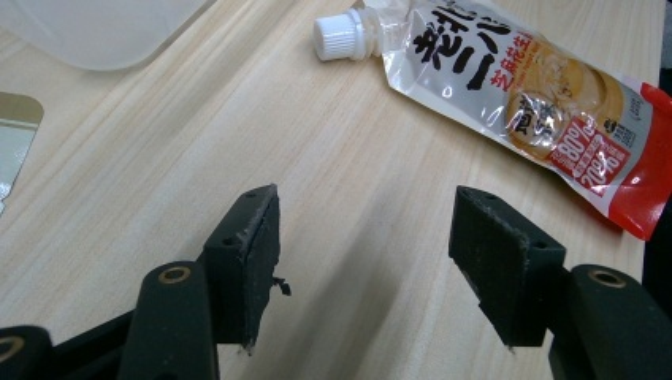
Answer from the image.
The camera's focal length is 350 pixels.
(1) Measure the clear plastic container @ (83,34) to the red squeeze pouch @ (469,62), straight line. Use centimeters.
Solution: 15.7 cm
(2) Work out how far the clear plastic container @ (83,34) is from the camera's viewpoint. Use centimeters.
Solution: 13.2 cm
